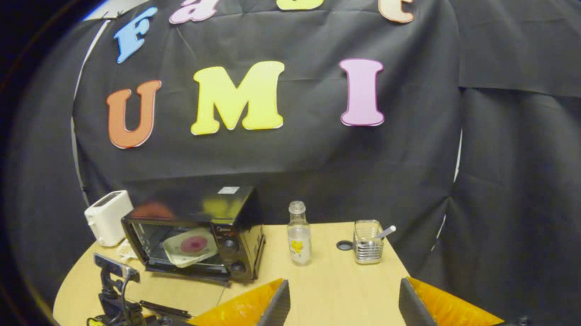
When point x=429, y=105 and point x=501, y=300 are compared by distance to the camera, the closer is point x=501, y=300.
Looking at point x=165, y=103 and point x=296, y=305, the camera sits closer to point x=296, y=305.
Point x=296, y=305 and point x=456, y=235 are 76cm apart.
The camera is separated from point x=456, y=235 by 71cm.
